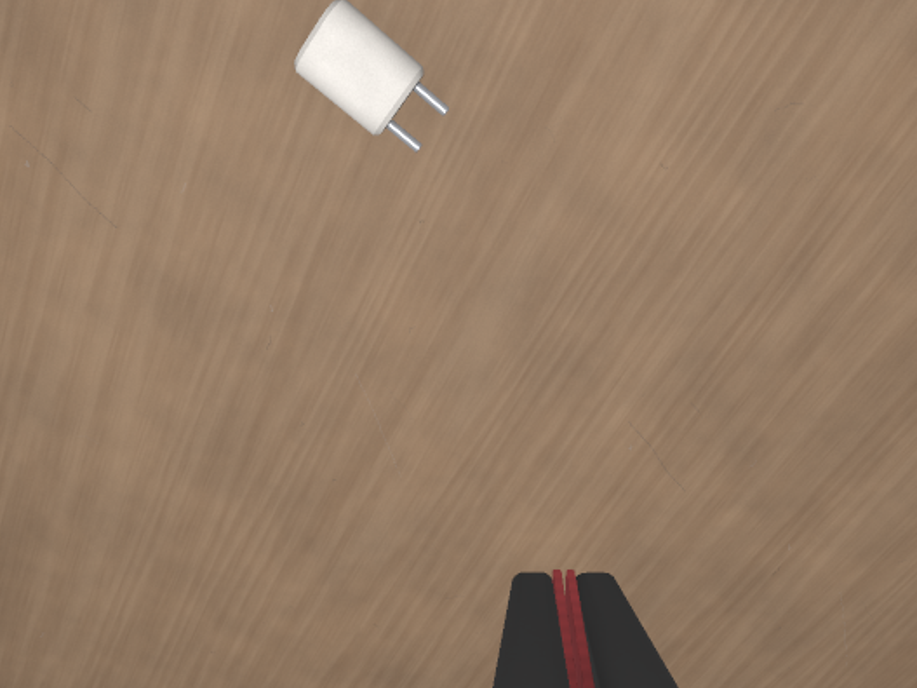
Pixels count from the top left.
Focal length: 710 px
* **remaining gripper advance to the spot at pixel 571,86 (millimetres):** 242
* **the charger @ 362,70/the spot at pixel 86,415 closer to jaws:** charger @ 362,70
* **finger alignment to the spot at pixel 571,86 (millimetres; positive means right and down):** [+21, -80]
* **the spot at pixel 528,528 depth (from camera) (millimetres):** 418
